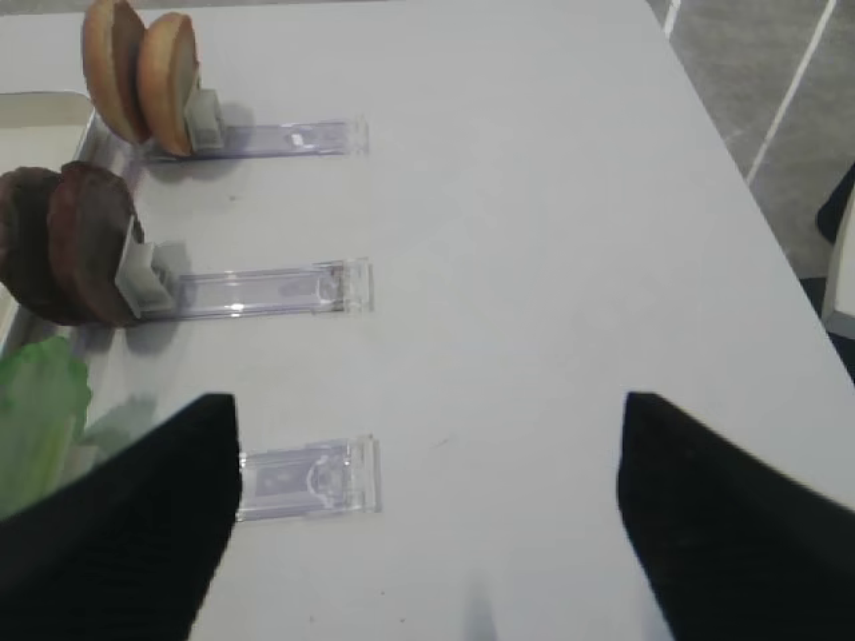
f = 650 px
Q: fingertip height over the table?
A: 20.8 cm
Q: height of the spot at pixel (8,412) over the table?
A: 9.6 cm
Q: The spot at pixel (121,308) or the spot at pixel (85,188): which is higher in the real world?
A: The spot at pixel (85,188)
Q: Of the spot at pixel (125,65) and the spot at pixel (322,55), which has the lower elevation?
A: The spot at pixel (322,55)
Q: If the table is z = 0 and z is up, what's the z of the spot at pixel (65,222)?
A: 9.0 cm
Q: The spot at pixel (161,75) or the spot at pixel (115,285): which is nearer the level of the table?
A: The spot at pixel (115,285)
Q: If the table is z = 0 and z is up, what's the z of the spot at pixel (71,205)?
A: 9.3 cm
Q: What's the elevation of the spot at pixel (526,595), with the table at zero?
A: 0.0 cm
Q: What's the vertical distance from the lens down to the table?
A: 32.0 cm
